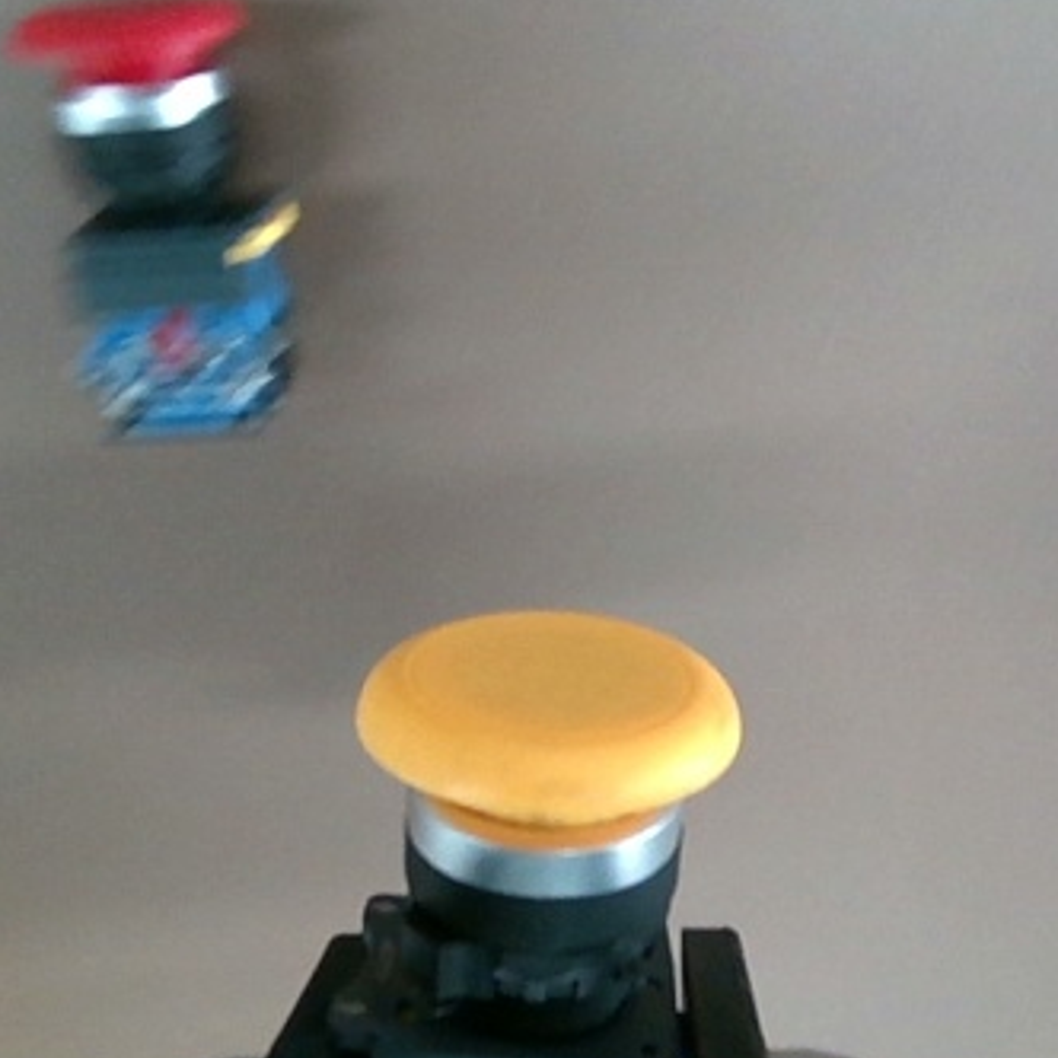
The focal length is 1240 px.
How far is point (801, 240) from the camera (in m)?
0.264
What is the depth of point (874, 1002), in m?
0.371
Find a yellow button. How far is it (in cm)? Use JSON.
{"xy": [536, 721], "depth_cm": 12.2}
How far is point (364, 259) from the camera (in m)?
0.263
